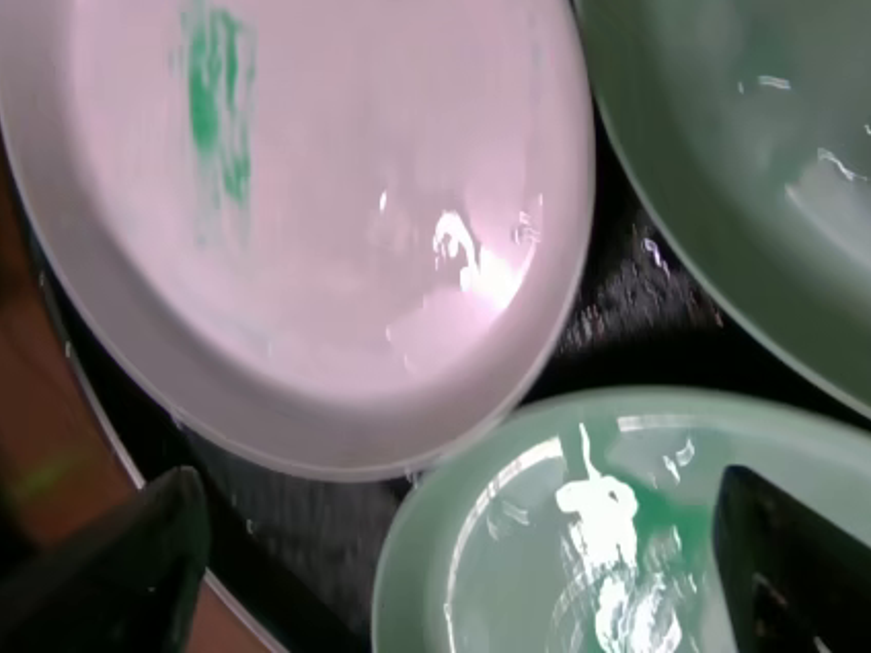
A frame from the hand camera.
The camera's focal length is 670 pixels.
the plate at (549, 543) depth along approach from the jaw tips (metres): 0.063
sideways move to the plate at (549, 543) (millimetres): right: 27
